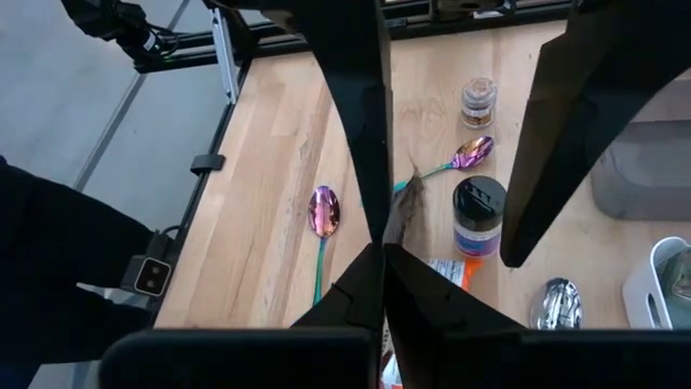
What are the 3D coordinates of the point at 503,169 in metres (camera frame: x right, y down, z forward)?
(0.187, -0.033, 0.415)

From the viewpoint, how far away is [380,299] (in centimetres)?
6.9

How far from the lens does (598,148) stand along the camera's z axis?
0.288 feet

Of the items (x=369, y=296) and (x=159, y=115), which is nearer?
(x=369, y=296)

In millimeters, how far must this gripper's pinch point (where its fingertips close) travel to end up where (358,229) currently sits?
323

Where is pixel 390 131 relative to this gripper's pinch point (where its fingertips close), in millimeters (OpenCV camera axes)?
(2, -38, -7)

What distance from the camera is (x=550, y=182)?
0.306 ft

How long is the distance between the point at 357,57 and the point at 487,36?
0.515 meters

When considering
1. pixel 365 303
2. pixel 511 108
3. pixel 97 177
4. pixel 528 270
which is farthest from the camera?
pixel 97 177

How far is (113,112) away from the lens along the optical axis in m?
2.180

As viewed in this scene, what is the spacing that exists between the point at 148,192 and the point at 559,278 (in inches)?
73.88

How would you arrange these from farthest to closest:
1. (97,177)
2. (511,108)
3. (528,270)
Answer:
1. (97,177)
2. (511,108)
3. (528,270)

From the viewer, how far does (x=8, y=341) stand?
677mm

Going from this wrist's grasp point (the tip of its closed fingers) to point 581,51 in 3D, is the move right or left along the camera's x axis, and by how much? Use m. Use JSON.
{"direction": "right", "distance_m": 0.048}

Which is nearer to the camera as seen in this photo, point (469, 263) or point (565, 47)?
point (565, 47)

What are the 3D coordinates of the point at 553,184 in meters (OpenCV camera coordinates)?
(0.056, -0.003, 0.093)

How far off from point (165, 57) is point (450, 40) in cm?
56.4

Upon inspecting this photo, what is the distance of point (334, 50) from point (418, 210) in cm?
34.8

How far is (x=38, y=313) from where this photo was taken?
0.703 m

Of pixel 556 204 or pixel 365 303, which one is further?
pixel 556 204

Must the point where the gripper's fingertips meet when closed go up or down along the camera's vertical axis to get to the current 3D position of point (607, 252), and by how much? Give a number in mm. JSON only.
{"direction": "down", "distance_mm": 37}

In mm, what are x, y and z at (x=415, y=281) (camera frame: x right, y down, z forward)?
(15, 19, 77)

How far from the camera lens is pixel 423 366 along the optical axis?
6.7cm

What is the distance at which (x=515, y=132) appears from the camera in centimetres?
43.1

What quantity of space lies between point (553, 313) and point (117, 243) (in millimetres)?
915

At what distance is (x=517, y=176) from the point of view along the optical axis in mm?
109

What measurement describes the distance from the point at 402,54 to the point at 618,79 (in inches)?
19.93
